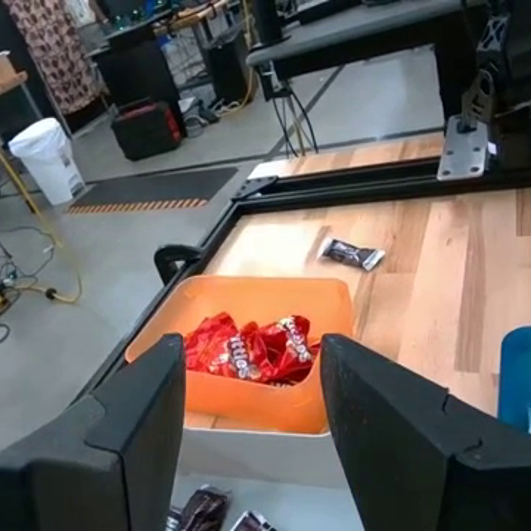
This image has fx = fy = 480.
1. Quick one: depth of the orange tray?
0.48 meters
2. Quick one: depth of the white bin @ <40, 146>?
3.83 meters
3. Guess the length of the white bin @ <40, 146>.
0.60 meters
